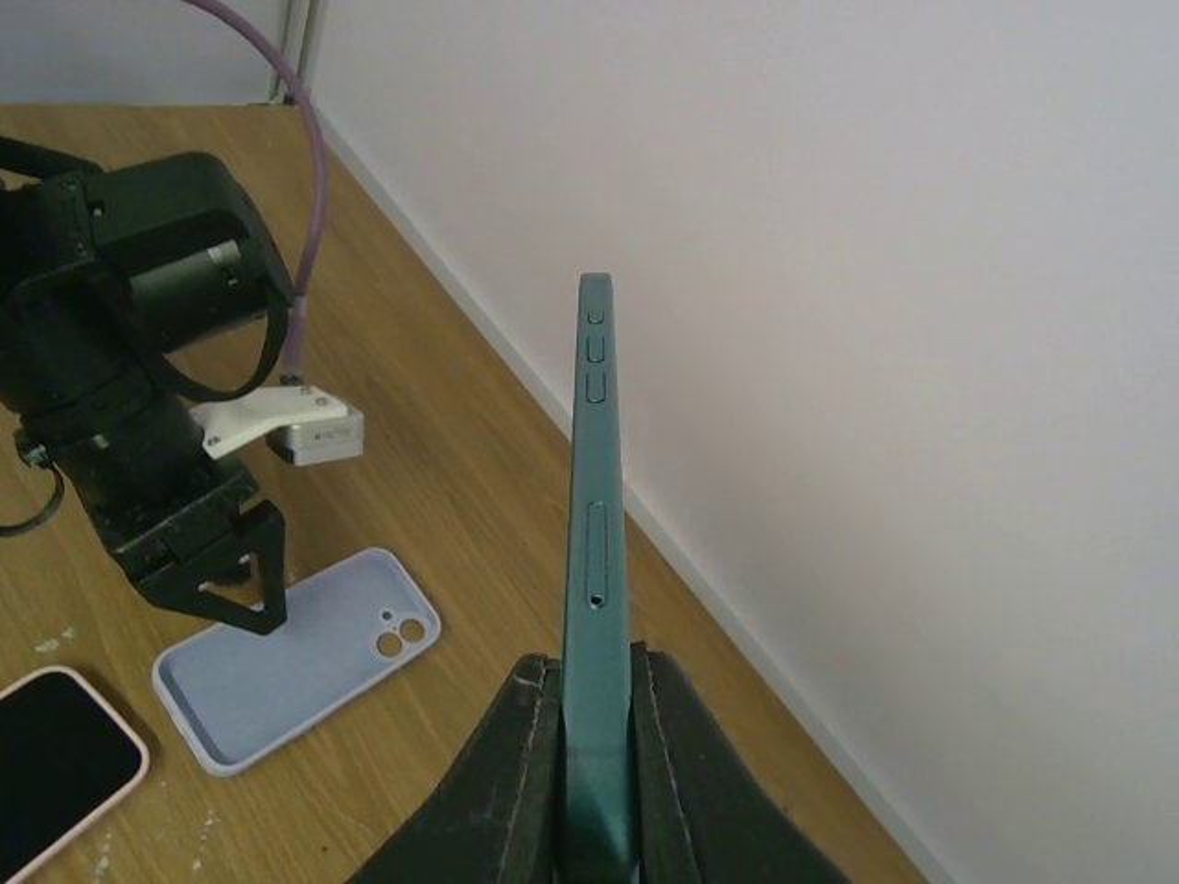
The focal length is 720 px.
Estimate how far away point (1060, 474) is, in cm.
41.2
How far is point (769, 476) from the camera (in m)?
0.542
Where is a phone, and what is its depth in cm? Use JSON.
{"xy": [70, 756], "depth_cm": 33.5}
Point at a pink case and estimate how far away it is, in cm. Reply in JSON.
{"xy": [83, 824], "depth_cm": 32.4}
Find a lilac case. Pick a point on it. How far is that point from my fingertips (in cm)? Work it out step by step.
Where the fingertips would meet: at (596, 692), depth ≈ 9.6 cm
Lilac case: at (240, 691), depth ≈ 38.9 cm
Ahead = object depth - fingertip depth = 38.9 - 9.6 = 29.3 cm
Right of the fingertips ≈ -19.2 cm
Down from the fingertips ≈ 10.1 cm
Total distance = sqrt(ahead^2 + right^2 + down^2) = sqrt(29.3^2 + (-19.2)^2 + 10.1^2) = 36.5 cm
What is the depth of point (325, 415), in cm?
36.9
